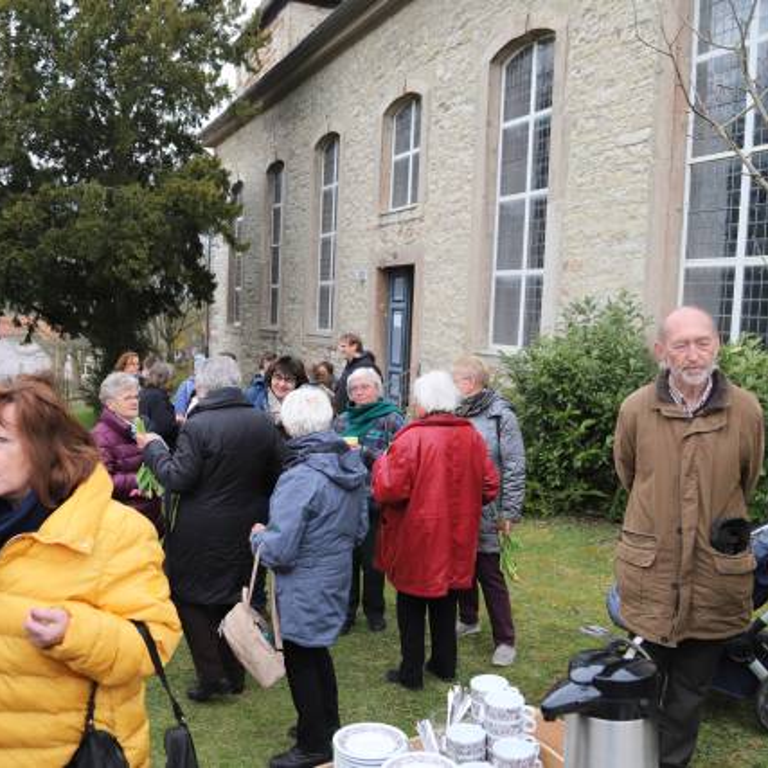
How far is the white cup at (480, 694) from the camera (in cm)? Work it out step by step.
Edge pixels: (481, 673), (481, 719)
Actual size ~ 13.8 cm
Apparent size = 719 - 673 = 46 px
Focal length ~ 770 px
Distance from the camera = focal length * actual size / apparent size = 770 * 13.8 / 46 = 231.0 cm
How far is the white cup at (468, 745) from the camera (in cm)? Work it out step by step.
Edge pixels: (443, 742), (487, 742)
Actual size ~ 12.0 cm
Apparent size = 487 - 443 = 44 px
Distance from the camera = focal length * actual size / apparent size = 770 * 12.0 / 44 = 210.0 cm
